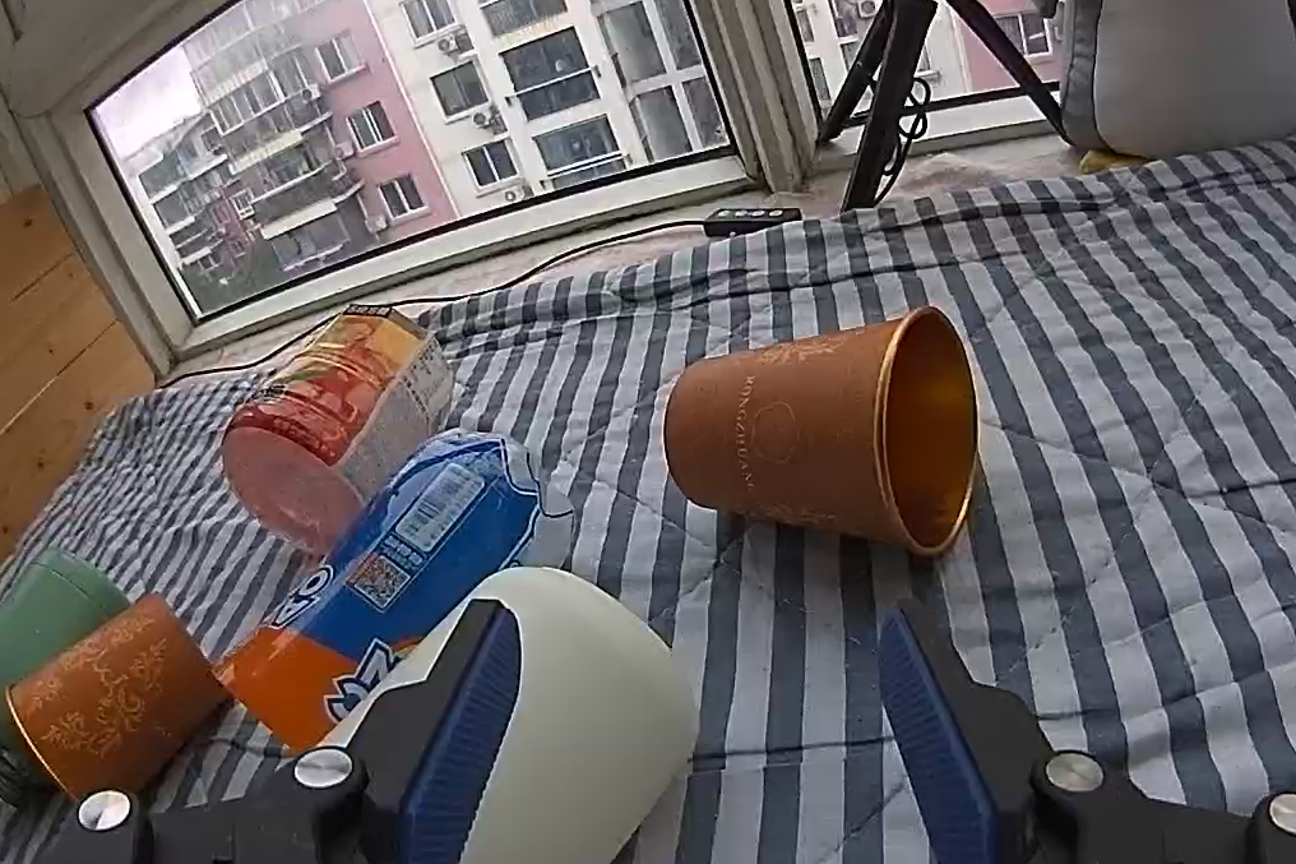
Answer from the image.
(1) Which would a vertical shutter slit moving right-to-left across the frame expose last, the white cup located at (603,721) or the brown cup located at (852,433)?
Solution: the white cup
(2) Someone behind the camera has a finger on the brown cup located at (852,433). Should I tell them to slide it left or right to reach the white cup located at (603,721)?
Solution: left
